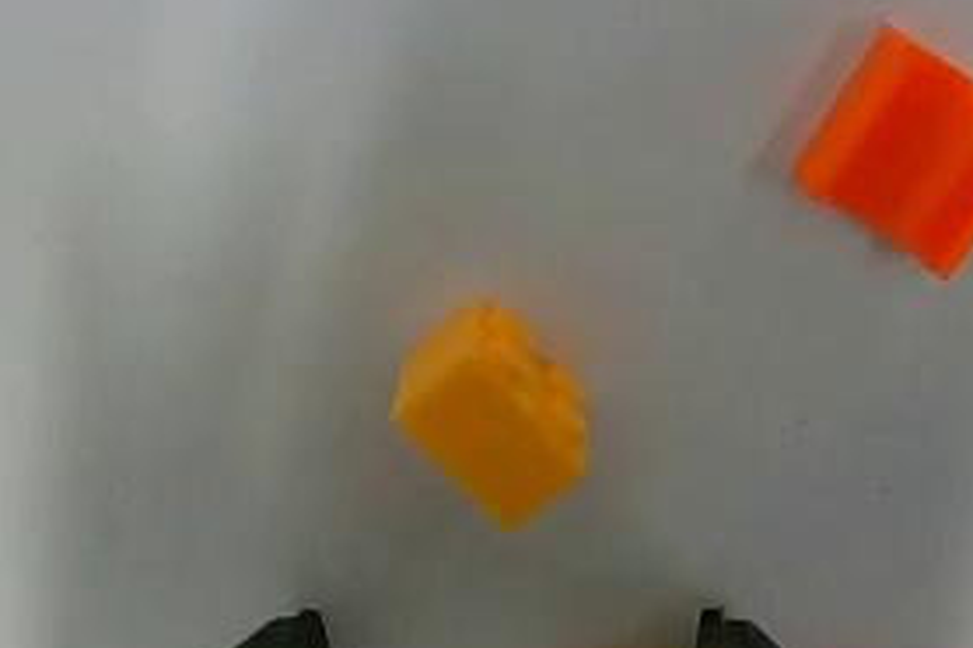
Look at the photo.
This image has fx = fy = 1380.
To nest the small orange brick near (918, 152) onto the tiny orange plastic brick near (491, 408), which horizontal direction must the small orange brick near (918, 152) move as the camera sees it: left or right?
left
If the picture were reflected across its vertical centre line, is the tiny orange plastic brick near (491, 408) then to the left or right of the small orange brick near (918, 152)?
right
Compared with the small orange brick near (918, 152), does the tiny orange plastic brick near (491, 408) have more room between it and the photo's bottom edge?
no
